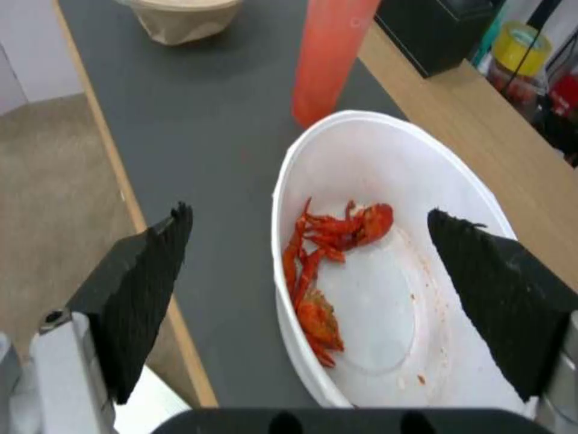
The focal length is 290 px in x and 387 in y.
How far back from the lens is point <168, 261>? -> around 10.1 centimeters
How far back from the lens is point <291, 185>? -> around 26.0 centimeters
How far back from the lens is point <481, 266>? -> around 9.6 centimeters
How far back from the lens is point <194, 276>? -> around 28.4 centimeters
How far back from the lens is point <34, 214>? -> around 96.9 centimeters
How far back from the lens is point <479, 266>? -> around 9.7 centimeters
